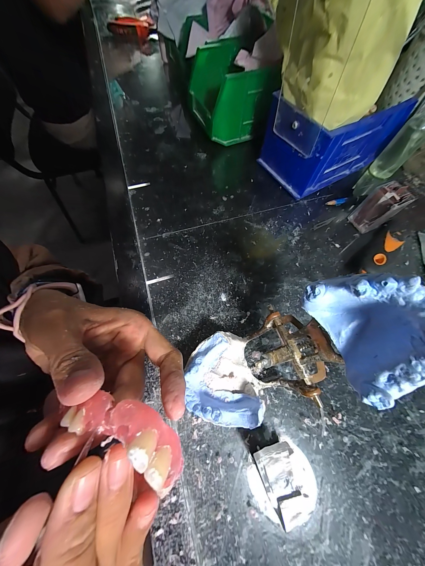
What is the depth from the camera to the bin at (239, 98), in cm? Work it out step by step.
Edges: (234, 37), (234, 144)
Physical size across the line of sight ≈ 17.6 cm
Apparent size = 144 − 37 = 107 px
Focal length ≈ 190 px
Distance from the camera = focal length × physical size ÷ apparent size = 190 × 17.6 ÷ 107 = 31.3 cm
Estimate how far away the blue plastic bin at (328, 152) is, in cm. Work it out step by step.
Edges: (269, 109), (414, 108)
Physical size across the line of sight ≈ 20.7 cm
Apparent size = √((414 − 269)² + (109 − 108)²) = 145 px
Distance from the camera = focal length × physical size ÷ apparent size = 190 × 20.7 ÷ 145 = 27.1 cm
